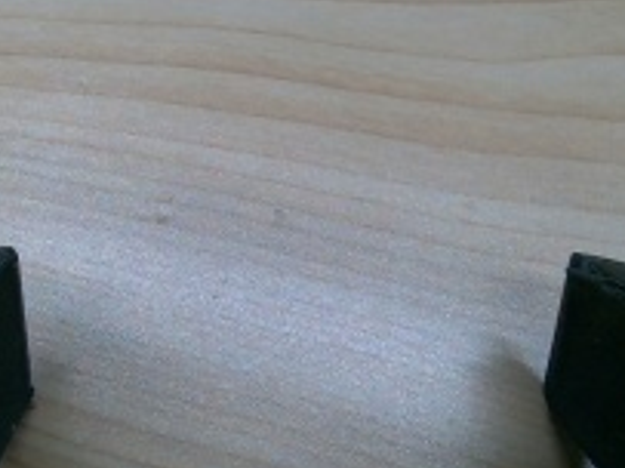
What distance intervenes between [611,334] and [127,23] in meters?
0.105

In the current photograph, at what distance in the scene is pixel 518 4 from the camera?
148mm

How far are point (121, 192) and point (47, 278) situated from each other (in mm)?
20

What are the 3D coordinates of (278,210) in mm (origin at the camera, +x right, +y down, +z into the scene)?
(-6, -4, 116)

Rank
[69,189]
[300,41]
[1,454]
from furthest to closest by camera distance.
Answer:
1. [300,41]
2. [69,189]
3. [1,454]

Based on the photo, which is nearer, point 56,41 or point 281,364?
point 281,364

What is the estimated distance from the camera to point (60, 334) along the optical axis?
100mm

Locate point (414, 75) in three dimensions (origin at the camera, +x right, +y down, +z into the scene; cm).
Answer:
(1.9, -3.1, 13.5)

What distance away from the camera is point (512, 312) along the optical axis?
0.111m

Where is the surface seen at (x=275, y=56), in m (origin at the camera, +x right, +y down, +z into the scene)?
(-0.008, -0.035, 0.134)

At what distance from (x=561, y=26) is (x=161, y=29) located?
0.082 metres

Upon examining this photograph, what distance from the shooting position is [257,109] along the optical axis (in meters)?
0.127

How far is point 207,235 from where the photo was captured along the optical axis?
0.367 feet

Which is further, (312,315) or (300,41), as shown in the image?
(300,41)

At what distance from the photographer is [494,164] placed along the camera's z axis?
0.126 meters

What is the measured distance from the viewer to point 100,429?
0.094 meters

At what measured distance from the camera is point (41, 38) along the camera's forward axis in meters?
0.130

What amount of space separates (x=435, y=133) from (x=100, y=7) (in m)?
0.073

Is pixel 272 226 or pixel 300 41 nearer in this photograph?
pixel 272 226

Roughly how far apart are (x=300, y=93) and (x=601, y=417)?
0.077 m

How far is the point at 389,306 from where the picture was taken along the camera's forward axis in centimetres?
10.9

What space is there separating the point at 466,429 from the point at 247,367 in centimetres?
3.3

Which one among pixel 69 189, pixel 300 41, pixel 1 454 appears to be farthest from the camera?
pixel 300 41
